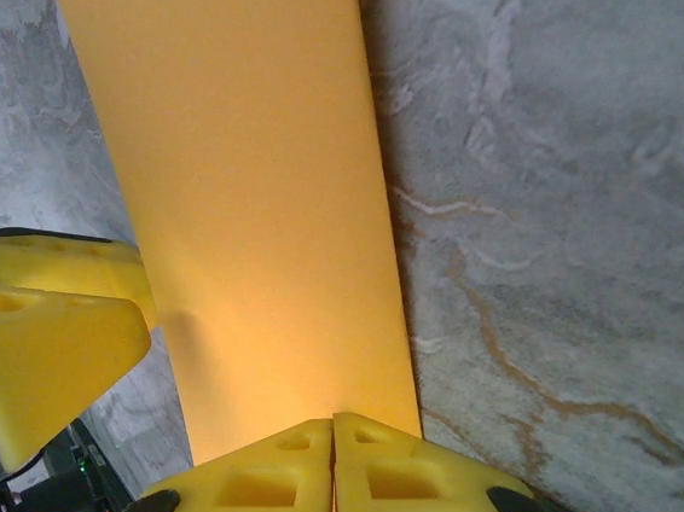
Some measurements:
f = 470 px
* **camera depth of the spot at [61, 318] (cm):** 10
* **depth reading for the spot at [287, 209] (cm):** 8
* **Euclidean the spot at [61, 318]–the spot at [395, 436] (cm):** 8
* **direct distance the spot at [287, 209]–the spot at [384, 272] (cm):** 2
* **distance from camera to the spot at [438, 192] (cm):** 6
* **the spot at [395, 436] distance from lens (cm):** 8
* **depth of the spot at [241, 436] (cm):** 13
* **the spot at [413, 457] depth value (cm):** 7
